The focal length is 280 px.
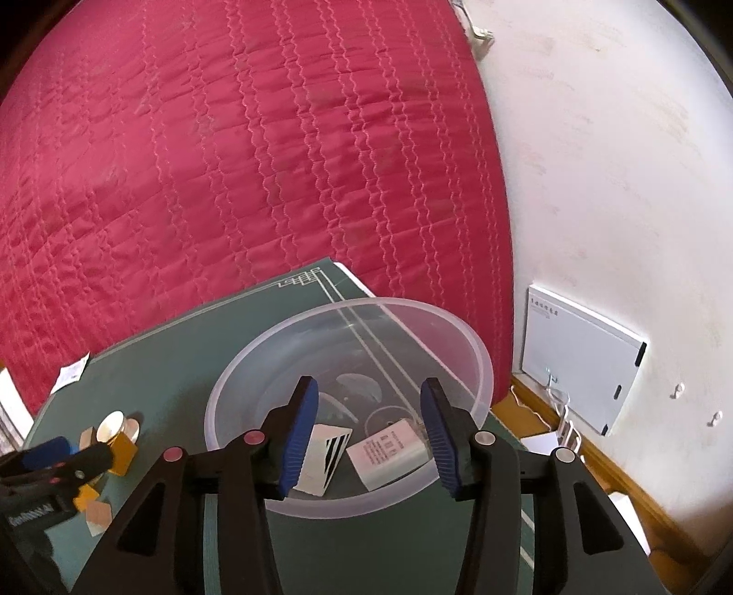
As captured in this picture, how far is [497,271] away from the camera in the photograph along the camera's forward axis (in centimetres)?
73.2

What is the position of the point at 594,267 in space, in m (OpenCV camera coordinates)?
(0.536, -0.098, 0.505)

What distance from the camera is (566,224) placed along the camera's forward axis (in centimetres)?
54.2

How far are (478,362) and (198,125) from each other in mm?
600

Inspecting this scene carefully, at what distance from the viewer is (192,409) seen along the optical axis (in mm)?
246

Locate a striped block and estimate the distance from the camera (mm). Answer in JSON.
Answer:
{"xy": [327, 453], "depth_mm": 157}

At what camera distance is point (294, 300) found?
43.2 centimetres

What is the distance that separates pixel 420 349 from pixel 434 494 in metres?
0.144

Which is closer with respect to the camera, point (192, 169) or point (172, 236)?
point (192, 169)

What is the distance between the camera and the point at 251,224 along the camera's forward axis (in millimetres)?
500

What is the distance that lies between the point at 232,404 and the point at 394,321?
0.179 metres

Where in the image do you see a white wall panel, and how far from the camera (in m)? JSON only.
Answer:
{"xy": [581, 361], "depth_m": 0.593}

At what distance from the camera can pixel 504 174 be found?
647 mm

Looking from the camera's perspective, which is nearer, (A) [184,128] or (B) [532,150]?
(A) [184,128]

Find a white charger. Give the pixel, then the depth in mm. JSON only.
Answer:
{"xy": [390, 451], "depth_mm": 151}

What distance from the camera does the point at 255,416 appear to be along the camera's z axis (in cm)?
22.2

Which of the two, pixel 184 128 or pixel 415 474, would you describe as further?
pixel 184 128

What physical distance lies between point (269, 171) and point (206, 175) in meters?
0.125

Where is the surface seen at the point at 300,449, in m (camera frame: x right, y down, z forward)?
(-0.022, 0.046, 0.083)

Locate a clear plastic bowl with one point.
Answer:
[256, 380]

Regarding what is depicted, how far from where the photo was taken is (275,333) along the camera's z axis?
281 mm
